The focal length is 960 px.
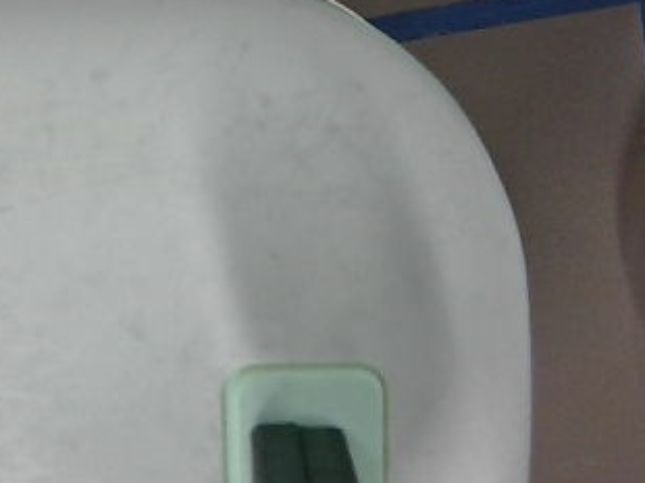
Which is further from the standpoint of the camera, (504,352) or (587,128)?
(587,128)

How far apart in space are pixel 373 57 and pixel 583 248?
0.665ft

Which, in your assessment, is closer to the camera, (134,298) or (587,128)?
(134,298)

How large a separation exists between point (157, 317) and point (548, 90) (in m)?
0.209

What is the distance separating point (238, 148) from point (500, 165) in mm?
198

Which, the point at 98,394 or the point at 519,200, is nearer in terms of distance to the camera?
the point at 98,394

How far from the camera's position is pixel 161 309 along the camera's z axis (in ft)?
0.509

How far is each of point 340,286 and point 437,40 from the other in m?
0.184

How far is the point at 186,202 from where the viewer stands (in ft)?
0.497

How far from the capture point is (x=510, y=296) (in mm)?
170

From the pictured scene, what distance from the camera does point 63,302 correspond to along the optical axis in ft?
0.507

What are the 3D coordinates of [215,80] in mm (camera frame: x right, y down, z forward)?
(-17, -25, 150)

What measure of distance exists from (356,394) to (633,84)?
0.208m

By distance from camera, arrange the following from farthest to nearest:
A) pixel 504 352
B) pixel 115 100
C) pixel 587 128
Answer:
1. pixel 587 128
2. pixel 504 352
3. pixel 115 100

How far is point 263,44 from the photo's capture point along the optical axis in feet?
0.501

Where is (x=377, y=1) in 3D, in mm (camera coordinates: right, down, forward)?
(19, -80, 318)

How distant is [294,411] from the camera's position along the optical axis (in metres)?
0.159

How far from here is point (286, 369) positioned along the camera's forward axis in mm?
157

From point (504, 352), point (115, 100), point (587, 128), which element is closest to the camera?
point (115, 100)

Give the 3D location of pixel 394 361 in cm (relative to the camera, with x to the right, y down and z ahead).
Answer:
(1.1, 1.9, 16.1)

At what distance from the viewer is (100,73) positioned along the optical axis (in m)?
0.150

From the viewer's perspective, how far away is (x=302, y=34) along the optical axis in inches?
6.11

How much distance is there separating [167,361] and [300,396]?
22 mm
